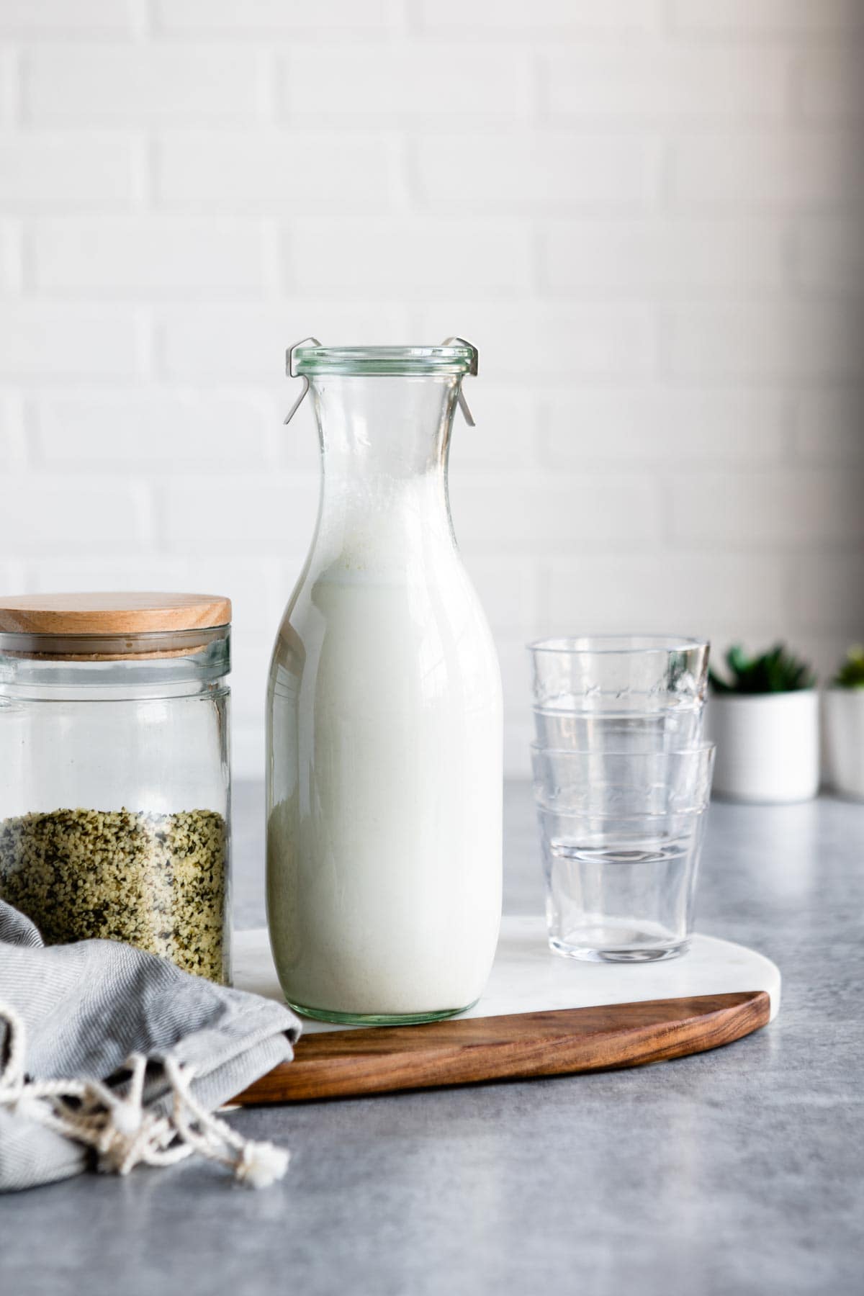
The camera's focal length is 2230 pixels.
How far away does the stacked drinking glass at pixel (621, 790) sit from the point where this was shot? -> around 35.7 in
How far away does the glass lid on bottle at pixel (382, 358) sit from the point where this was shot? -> around 31.7 in
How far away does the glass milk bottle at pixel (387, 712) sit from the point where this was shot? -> around 31.6 in
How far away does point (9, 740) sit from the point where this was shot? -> around 32.6 in
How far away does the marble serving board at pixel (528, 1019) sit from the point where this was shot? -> around 33.0 in
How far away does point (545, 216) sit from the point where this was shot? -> around 60.9 in
